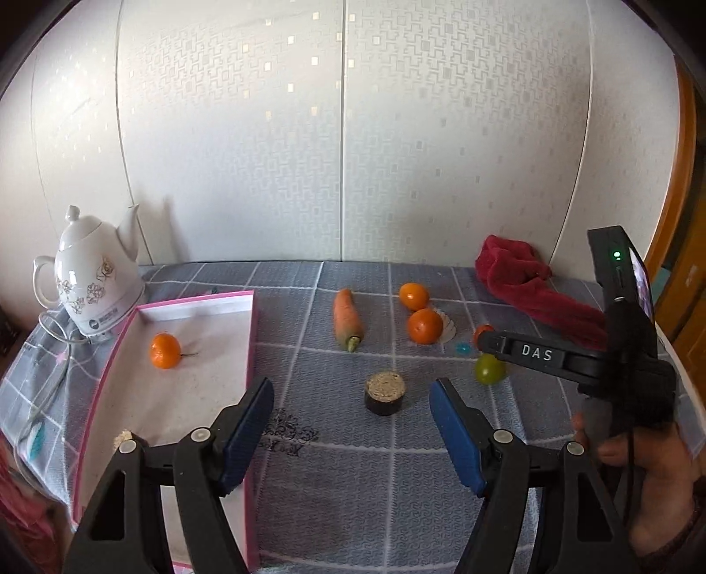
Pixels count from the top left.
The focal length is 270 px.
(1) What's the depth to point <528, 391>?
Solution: roughly 24.2 cm
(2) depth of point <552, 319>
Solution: roughly 29.9 cm
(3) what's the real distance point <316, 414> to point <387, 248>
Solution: roughly 28.3 cm
